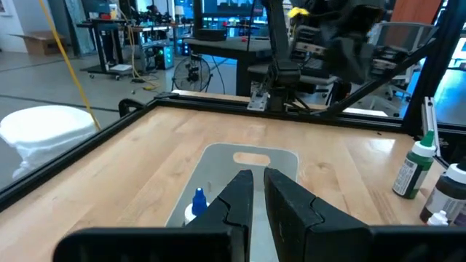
**Which is closer to your fingertips, the bottle near (419, 156) or the grey tray near (217, 168)? Tell me briefly.**
Go with the grey tray.

